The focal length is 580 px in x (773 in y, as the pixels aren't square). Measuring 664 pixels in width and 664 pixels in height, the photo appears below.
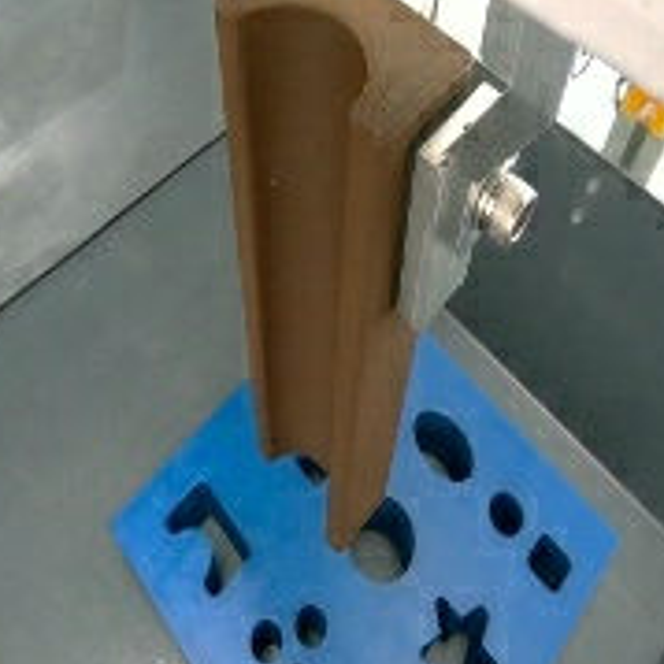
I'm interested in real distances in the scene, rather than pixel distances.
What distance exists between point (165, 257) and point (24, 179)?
4.93 inches

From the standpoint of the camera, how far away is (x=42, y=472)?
42.0 centimetres

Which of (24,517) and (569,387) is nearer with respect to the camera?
(24,517)

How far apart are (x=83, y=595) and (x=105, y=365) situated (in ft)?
0.45

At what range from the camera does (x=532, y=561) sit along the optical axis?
393 millimetres

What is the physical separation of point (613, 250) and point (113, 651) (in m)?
0.39

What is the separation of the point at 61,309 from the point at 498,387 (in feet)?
1.20

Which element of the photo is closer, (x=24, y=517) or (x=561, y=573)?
(x=561, y=573)

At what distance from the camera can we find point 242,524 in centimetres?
36.1

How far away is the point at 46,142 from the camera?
0.49 meters

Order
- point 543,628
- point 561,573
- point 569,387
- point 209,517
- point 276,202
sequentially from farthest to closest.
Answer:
point 569,387
point 209,517
point 561,573
point 543,628
point 276,202

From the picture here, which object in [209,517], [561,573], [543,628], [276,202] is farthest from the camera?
[209,517]

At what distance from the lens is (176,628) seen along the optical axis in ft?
1.09

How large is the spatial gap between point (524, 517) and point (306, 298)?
0.854 ft

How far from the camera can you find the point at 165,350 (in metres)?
0.47

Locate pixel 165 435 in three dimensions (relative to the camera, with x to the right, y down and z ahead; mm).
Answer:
(-127, 59, 438)

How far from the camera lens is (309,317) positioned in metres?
0.17

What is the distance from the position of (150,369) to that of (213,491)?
0.13 m

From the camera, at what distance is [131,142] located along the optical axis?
52.6 cm

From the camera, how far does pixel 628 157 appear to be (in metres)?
0.39

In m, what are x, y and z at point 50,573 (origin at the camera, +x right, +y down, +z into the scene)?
(-0.192, 0.124, 0.390)

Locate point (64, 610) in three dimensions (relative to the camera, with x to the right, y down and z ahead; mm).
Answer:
(-178, 139, 381)

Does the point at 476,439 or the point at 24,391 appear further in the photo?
the point at 24,391
